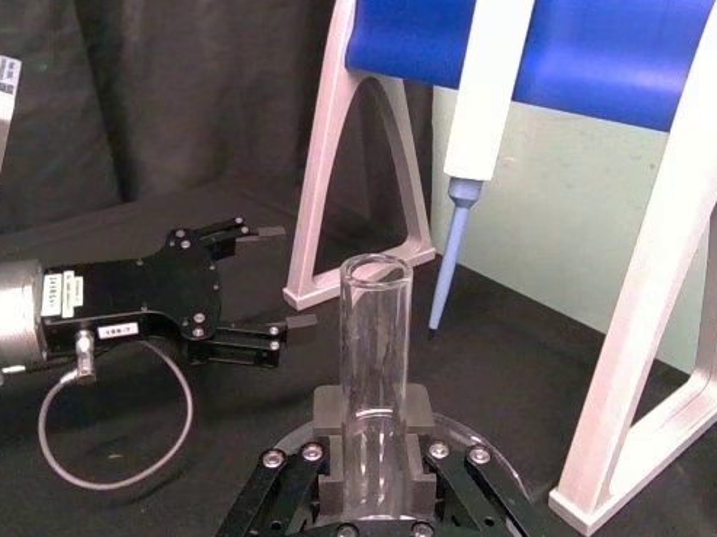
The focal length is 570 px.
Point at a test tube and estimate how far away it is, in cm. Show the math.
Position in the image: (374, 281)
Opposite edges: (342, 387), (405, 387)
Apparent size = 405 − 342 = 63 px
Real size ≈ 1.5 cm
Distance = focal length × real size / apparent size = 570 × 1.5 / 63 = 13.6 cm
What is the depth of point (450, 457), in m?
0.133
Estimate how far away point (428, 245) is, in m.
0.605
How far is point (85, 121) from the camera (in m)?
0.663
